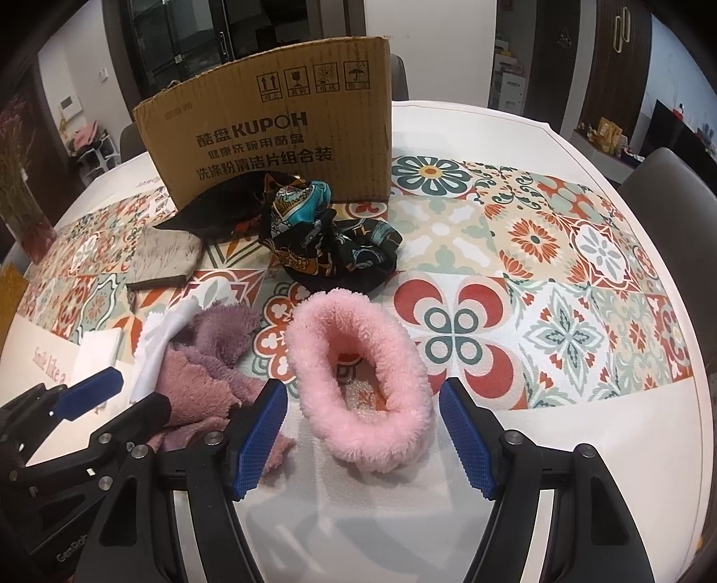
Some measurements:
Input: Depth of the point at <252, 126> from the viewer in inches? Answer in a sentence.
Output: In camera coordinates, the point at <252, 126> has a depth of 6.7 inches.
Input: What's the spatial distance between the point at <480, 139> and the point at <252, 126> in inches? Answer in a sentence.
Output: The vector from the point at <480, 139> to the point at <252, 126> has a length of 13.0 inches.
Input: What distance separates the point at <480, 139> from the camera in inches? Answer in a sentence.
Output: The camera sees the point at <480, 139> at a depth of 13.1 inches.
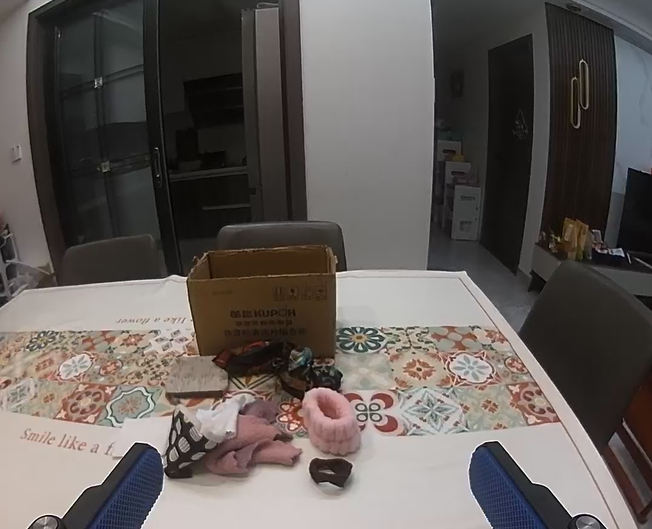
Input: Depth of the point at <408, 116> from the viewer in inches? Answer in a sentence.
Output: In camera coordinates, the point at <408, 116> has a depth of 62.7 inches.
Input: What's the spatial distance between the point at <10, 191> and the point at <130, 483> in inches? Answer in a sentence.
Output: The vector from the point at <10, 191> to the point at <130, 483> has a length of 98.2 inches.
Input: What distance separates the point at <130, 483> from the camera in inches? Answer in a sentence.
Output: The camera sees the point at <130, 483> at a depth of 3.0 inches.
